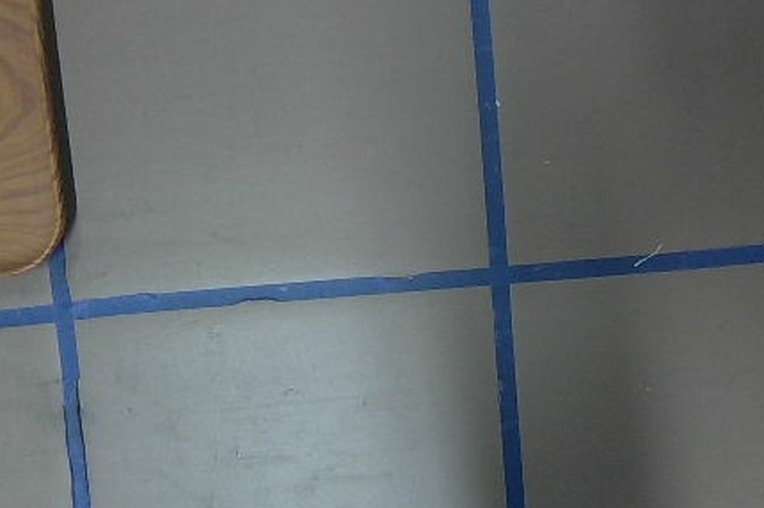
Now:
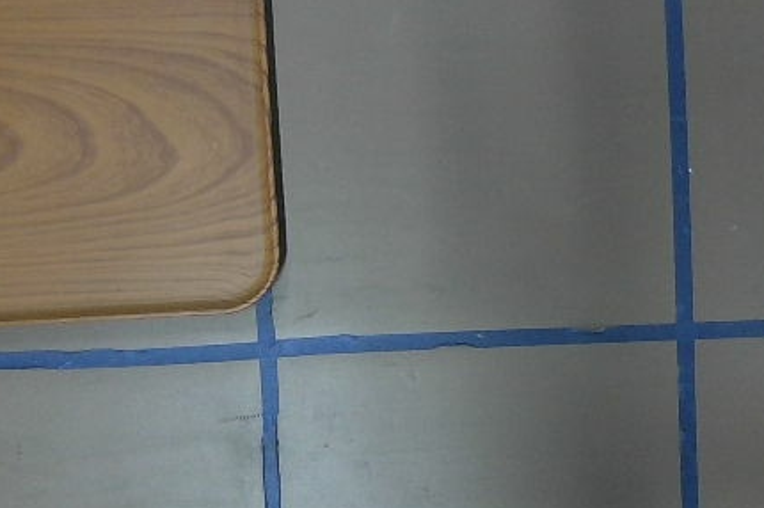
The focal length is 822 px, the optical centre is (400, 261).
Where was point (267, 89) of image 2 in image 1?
[41, 37]
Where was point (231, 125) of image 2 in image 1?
[10, 77]
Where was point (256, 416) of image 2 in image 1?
[56, 382]
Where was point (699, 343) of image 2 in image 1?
[514, 288]
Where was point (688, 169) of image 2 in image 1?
[496, 103]
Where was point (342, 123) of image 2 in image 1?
[126, 70]
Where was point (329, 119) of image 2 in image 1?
[113, 66]
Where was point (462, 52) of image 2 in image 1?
out of view
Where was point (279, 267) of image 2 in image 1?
[67, 225]
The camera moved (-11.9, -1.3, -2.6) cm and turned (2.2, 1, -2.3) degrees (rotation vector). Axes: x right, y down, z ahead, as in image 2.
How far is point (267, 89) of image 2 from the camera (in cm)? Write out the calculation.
In image 1: (41, 37)
Lens distortion: small
Corrected for the turn = (41, 37) rotated by (-2.2, -1, 2.3) degrees = (36, 55)
Disparity in x = 36 − 267 = -231 px
Pixels from centre = 36 − 400 = -364 px
Depth = (focal length × move right − pixels from centre × move ahead) / disparity = (822 × (-11.9) − (-364) × (-2.6)) / (-231) = (-9781.8 − 946.4) / (-231) = -10728.2 / (-231) = 46.4 cm
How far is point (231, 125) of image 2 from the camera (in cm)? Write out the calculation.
In image 1: (10, 77)
Lens distortion: small
Corrected for the turn = (10, 77) rotated by (-2.2, -1, 2.3) degrees = (3, 93)
Disparity in x = 3 − 231 = -228 px
Pixels from centre = 3 − 400 = -397 px
Depth = (focal length × move right − pixels from centre × move ahead) / disparity = (822 × (-11.9) − (-397) × (-2.6)) / (-228) = (-9781.8 − 1032.2) / (-228) = -10814 / (-228) = 47.4 cm
